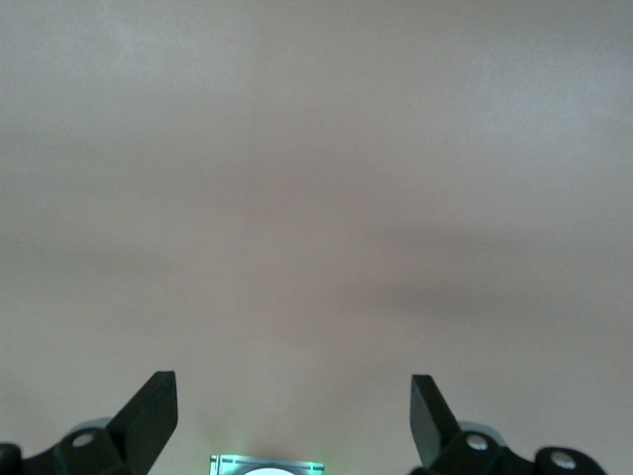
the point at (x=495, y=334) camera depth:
627 millimetres
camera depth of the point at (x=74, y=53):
504 millimetres
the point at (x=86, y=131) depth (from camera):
530 millimetres
